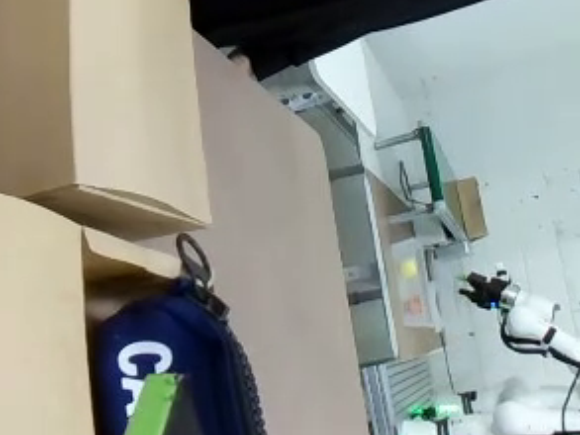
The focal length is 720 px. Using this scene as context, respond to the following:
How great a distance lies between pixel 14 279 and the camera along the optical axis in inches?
13.11

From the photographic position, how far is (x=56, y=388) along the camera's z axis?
0.34 meters

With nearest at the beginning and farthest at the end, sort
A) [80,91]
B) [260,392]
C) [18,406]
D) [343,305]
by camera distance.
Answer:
[18,406]
[80,91]
[260,392]
[343,305]

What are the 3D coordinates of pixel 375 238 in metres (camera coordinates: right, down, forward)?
(0.239, 0.059, 2.012)

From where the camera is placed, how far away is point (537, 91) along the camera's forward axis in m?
3.42

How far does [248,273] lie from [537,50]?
297.0 cm

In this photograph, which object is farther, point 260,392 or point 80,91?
point 260,392

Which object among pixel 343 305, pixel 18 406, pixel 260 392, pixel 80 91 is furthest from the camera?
pixel 343 305

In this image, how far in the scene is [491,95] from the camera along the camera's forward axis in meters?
3.48

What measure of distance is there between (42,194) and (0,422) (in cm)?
15.1

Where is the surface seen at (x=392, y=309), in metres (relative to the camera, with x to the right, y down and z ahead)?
(0.284, 0.258, 1.978)

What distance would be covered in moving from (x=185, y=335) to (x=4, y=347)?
175 mm

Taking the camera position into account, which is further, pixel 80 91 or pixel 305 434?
pixel 305 434

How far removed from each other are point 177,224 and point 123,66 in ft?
0.43

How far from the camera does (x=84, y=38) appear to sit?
0.42 meters

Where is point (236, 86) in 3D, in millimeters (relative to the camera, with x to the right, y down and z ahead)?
(-71, -171, 924)

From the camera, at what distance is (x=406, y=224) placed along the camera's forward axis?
2342 mm

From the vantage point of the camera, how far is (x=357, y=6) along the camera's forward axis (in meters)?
0.87

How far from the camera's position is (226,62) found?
907 millimetres

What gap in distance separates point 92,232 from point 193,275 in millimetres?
121

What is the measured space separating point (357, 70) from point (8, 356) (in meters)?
1.61

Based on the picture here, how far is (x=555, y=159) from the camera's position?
3322 mm
